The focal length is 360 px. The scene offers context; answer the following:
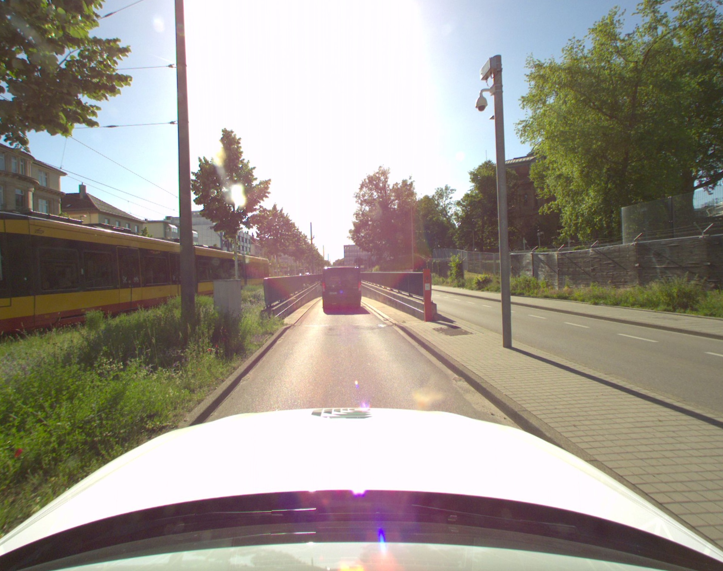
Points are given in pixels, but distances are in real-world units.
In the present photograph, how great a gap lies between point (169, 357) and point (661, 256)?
15786 mm

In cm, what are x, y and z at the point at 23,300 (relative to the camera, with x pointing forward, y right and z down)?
(863, -863, 39)

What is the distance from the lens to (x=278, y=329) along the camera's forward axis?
9.92 metres

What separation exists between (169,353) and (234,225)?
832 cm

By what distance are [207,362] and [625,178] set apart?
34.7 meters

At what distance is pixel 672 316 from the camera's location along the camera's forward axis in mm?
11080

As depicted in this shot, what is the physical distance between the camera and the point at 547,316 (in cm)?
1266

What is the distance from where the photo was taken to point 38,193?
41.9 m

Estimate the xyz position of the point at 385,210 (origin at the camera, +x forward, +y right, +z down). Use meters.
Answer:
(68.79, 4.31, -14.07)

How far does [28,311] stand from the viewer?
8.78 metres

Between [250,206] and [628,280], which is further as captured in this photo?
[628,280]

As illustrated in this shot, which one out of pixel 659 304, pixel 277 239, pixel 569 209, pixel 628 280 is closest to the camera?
pixel 659 304

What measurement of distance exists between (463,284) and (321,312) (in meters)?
16.7

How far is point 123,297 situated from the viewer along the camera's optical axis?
1293cm

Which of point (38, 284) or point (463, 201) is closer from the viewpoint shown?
point (38, 284)

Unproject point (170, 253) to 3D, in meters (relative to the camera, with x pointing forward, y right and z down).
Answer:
(16.93, -9.33, -1.53)

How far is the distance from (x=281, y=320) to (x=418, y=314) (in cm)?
487

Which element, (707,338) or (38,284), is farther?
(38,284)

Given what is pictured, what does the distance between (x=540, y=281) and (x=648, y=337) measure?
498 inches

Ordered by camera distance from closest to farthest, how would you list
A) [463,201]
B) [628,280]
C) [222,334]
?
1. [222,334]
2. [628,280]
3. [463,201]

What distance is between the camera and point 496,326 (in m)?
10.1

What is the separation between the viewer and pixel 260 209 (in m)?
13.1

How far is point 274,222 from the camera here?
2215 centimetres
